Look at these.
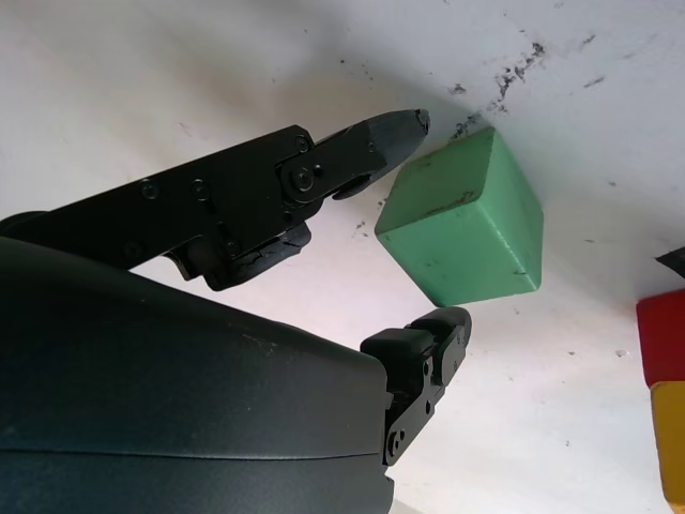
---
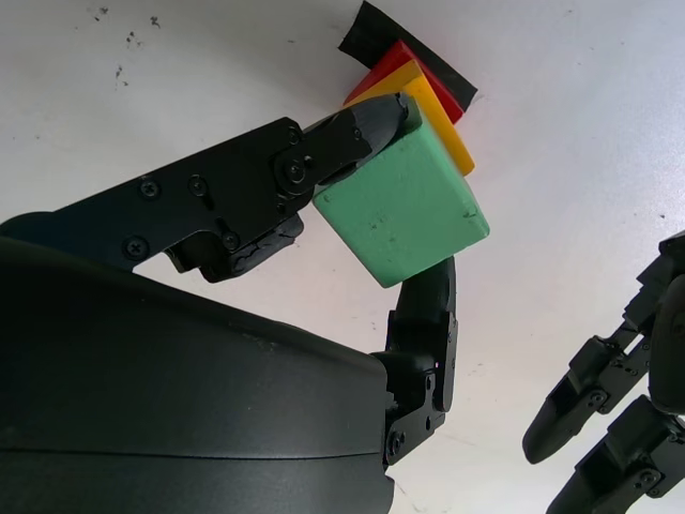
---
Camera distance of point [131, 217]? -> About 2.9 inches.
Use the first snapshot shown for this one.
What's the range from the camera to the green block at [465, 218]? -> About 5.7 inches.
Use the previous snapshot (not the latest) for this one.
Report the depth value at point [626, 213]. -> About 6.9 inches.
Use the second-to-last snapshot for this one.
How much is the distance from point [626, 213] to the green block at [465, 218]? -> About 3.2 inches.
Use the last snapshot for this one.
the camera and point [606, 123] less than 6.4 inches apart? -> No.
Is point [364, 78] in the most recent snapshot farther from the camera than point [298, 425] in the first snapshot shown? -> Yes.
